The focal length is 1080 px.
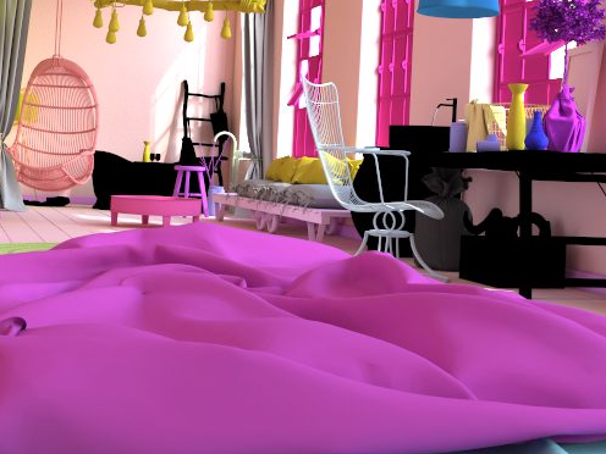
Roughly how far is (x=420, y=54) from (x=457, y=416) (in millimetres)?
7514

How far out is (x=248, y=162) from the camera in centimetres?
1395

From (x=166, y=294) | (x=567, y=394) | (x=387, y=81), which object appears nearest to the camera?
(x=567, y=394)

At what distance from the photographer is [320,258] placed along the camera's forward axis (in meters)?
3.20

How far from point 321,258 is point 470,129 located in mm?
4010

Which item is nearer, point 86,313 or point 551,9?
point 86,313

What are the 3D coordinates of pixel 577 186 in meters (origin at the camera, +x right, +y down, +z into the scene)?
(1.68, -0.25, 6.69)

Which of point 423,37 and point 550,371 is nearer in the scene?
point 550,371

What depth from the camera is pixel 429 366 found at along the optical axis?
5.75 feet

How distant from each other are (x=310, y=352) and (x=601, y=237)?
472cm

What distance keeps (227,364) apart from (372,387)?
23 cm

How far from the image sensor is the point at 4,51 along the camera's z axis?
12.0 metres

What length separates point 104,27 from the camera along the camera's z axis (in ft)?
46.7

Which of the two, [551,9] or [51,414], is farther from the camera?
[551,9]

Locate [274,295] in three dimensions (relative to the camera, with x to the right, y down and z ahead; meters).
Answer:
(-0.06, 0.14, 2.26)

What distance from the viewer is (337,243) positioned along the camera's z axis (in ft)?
31.2

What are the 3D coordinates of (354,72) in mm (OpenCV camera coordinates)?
(500, -1489, 10374)

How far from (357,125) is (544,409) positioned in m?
8.66

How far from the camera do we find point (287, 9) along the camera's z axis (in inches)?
499

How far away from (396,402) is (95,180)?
12.0 m

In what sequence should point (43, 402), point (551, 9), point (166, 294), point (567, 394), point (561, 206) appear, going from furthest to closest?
point (561, 206)
point (551, 9)
point (166, 294)
point (567, 394)
point (43, 402)

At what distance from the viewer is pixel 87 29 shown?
558 inches

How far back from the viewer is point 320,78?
471 inches
